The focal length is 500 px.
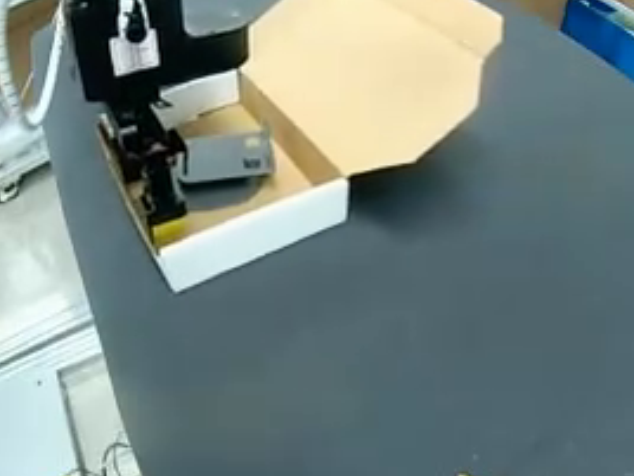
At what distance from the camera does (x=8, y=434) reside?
897mm

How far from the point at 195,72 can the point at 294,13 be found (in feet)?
0.617

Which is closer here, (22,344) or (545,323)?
(545,323)

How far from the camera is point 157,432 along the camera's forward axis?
0.268 metres

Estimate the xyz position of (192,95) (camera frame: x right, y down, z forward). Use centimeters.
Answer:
(-11.7, -14.0, 46.1)

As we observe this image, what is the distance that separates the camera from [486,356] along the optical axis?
0.988 ft

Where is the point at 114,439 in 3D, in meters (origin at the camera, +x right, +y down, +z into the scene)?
(-0.442, 0.432, 0.963)

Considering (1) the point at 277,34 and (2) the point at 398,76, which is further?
(1) the point at 277,34

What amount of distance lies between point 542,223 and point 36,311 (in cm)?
127.2

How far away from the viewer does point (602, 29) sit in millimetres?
2032

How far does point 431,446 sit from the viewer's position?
0.863ft

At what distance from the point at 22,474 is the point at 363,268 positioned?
0.944 metres

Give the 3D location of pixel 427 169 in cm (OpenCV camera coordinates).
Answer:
(9.4, -6.0, 41.9)

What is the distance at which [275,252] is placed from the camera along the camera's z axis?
1.177ft

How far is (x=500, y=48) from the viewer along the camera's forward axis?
58.7cm

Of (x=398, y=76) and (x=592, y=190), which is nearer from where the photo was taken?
(x=398, y=76)

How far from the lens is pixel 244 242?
34.2cm

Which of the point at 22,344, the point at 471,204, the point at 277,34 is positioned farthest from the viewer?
the point at 22,344

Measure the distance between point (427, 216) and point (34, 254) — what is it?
4.395 feet

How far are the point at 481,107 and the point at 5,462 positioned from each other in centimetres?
110.5

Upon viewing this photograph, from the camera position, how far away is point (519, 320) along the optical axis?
31.9 cm

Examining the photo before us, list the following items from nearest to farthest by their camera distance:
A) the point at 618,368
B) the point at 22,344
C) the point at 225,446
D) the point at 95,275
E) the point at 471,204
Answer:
the point at 225,446 < the point at 618,368 < the point at 95,275 < the point at 471,204 < the point at 22,344

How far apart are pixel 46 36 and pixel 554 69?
29.14 inches
